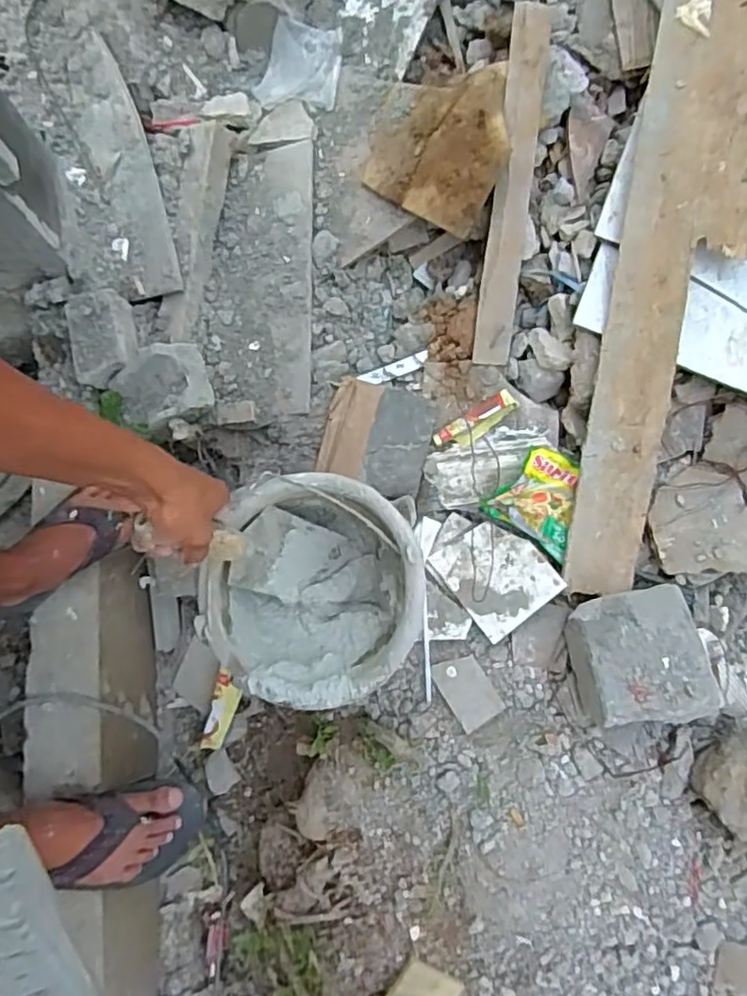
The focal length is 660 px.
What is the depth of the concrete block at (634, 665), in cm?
82.0
